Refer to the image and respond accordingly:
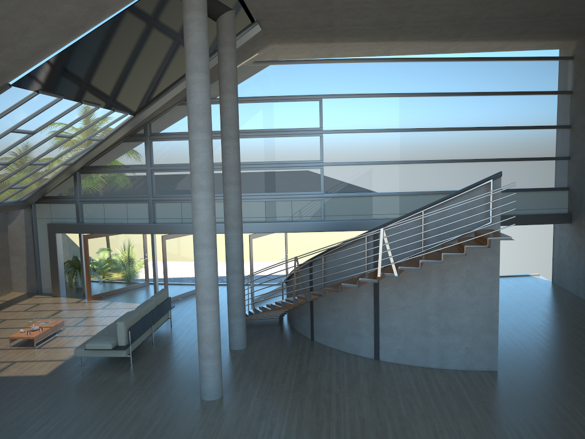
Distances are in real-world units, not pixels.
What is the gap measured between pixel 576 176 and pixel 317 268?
8550 mm

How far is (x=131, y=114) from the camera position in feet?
42.3

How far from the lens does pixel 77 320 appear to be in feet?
43.0

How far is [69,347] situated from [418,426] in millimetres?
7653

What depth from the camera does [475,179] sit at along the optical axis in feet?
47.8

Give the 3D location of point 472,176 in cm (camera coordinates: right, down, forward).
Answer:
(516, -124, 1455)

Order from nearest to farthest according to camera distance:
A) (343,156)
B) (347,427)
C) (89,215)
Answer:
1. (347,427)
2. (343,156)
3. (89,215)

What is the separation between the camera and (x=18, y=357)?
10.6 metres

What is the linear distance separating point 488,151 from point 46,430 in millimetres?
12642

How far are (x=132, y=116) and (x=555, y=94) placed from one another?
11762 millimetres

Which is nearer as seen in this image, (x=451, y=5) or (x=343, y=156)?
(x=451, y=5)

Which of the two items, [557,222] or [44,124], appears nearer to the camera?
[44,124]

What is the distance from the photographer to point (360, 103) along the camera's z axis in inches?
554

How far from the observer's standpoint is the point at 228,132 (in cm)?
1022

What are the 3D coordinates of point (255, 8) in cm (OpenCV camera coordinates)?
(-77, -441, 1061)

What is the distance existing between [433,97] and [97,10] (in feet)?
31.5

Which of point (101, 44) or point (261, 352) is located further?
point (261, 352)

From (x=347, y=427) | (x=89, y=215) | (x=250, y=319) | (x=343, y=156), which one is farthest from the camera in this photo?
(x=89, y=215)

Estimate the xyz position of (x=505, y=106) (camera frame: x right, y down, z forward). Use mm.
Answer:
(6075, -3212, 14424)

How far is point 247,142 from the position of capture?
1423cm

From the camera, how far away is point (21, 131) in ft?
33.0

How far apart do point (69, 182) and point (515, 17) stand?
12950mm

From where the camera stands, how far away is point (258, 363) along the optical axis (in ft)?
32.6
